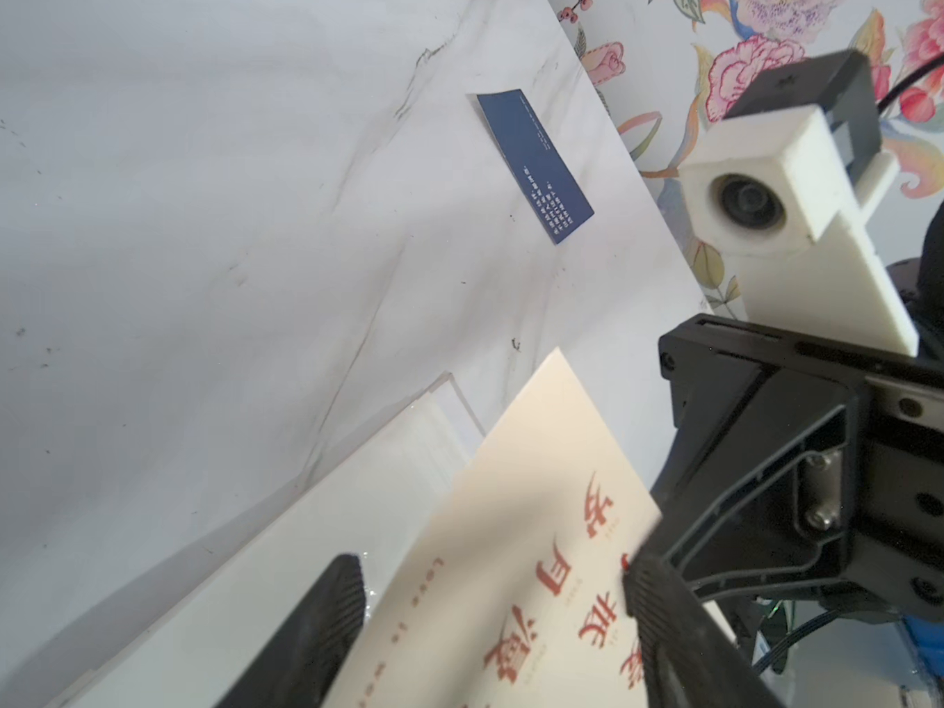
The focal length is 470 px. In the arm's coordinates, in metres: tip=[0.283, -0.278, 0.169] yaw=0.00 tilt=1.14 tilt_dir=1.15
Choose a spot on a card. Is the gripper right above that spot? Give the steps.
Card: at (502, 599)
Where the gripper would land: (512, 585)
Error right in the image ≈ -0.002 m
Error up in the image ≈ -0.002 m
Image right, in the arm's axes = (cos(yaw), sin(yaw)) = (cos(0.00), sin(0.00)) = (1.000, 0.000)
Image up, in the arm's axes = (-sin(yaw), cos(yaw)) = (0.000, 1.000)
Move = error right · image right + error up · image up = -0.002 · (1.000, 0.000) + (-0.002) · (0.000, 1.000) = (-0.002, -0.002) m
New position = tip + move = (0.283, -0.278) + (-0.002, -0.002) = (0.281, -0.280) m
Length of the move = √((-0.002)² + (-0.002)²) = 0.003 m
Lined up (within 0.02 m)? 0.003 < 0.02, so yes
